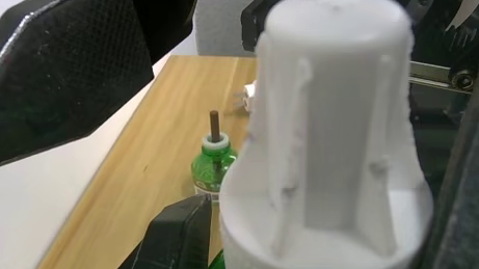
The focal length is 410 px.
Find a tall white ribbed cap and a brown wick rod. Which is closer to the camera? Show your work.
Tall white ribbed cap: at (326, 199), depth ≈ 5.5 cm
Brown wick rod: at (214, 113), depth ≈ 33.6 cm
Comparison: 5.5 < 33.6
Closer to the camera: tall white ribbed cap
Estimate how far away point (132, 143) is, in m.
0.432
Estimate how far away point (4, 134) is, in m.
0.067
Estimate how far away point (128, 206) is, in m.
0.355
